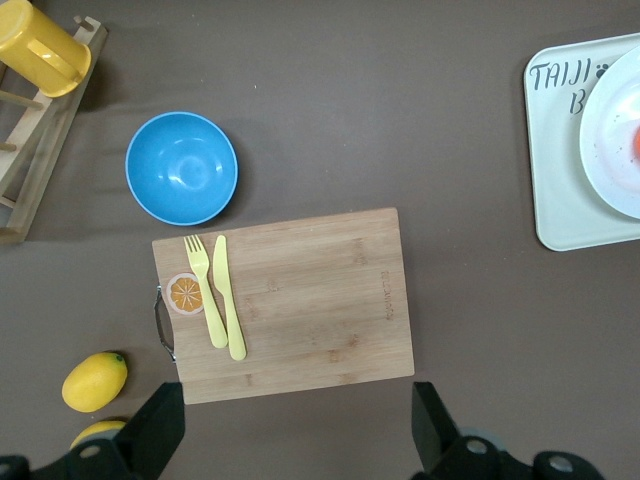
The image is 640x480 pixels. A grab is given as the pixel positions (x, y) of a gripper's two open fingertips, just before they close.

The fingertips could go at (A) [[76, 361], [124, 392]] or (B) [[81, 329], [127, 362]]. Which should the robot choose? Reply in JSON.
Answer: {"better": "A", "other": "slips"}

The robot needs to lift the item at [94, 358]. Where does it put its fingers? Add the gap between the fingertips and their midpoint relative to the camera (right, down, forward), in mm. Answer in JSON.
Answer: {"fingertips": [[78, 355], [122, 401]], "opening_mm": 86, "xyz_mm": [-305, 185, 527]}

